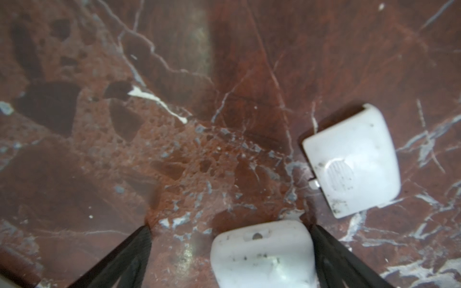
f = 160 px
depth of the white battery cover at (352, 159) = 7.5 cm.
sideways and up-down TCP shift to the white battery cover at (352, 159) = Right: 5.8 cm; up: 4.8 cm.
